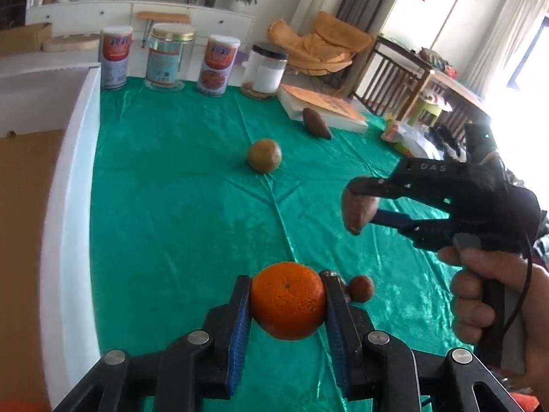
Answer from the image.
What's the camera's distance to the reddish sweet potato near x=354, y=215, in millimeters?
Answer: I'd estimate 265 millimeters.
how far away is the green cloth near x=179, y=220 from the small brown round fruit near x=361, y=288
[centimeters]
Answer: Approximately 21.4 centimeters.
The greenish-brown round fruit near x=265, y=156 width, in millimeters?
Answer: Approximately 50 millimeters.
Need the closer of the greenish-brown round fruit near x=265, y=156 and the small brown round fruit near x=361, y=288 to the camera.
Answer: The small brown round fruit is closer.
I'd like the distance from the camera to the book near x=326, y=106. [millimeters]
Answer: Approximately 608 millimeters.
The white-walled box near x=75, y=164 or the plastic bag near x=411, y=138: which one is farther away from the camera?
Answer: I'd go with the plastic bag.
